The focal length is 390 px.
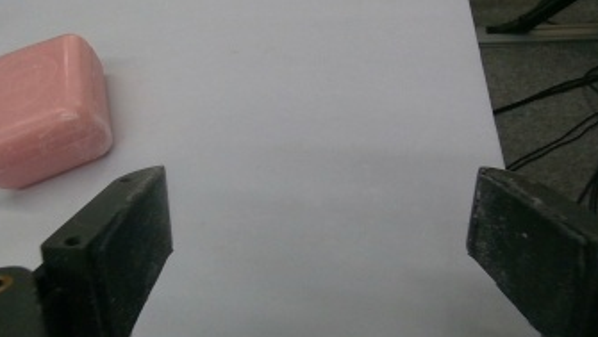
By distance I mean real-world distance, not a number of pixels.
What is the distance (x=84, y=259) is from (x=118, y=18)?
248 millimetres

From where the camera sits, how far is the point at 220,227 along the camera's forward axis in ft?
0.469

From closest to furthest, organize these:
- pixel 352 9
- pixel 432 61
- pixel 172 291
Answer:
pixel 172 291 < pixel 432 61 < pixel 352 9

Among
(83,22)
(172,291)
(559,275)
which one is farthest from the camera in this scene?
(83,22)

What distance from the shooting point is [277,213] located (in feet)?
0.471

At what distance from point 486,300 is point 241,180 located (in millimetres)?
94

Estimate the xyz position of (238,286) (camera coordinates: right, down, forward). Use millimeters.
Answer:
(-20, 39, 128)

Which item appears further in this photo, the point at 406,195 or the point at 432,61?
the point at 432,61

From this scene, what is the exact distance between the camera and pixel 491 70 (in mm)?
1019

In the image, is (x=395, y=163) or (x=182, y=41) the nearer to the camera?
(x=395, y=163)

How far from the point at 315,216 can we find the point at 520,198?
73 mm

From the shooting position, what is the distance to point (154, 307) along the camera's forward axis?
0.128 meters

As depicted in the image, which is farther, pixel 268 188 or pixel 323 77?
pixel 323 77

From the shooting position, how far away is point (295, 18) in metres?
0.224

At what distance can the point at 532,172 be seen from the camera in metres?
0.832

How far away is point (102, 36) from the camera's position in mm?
248

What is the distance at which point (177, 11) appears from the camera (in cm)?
25.3

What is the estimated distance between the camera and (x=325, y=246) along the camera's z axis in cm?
13.2

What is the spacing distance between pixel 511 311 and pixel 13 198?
19.8 centimetres

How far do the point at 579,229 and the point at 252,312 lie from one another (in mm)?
90

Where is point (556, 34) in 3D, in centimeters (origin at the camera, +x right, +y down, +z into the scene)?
(66.3, -34.6, 101.3)

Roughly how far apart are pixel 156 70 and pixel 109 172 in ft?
0.236

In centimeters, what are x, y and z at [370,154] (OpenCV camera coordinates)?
(2.8, -0.6, 15.4)
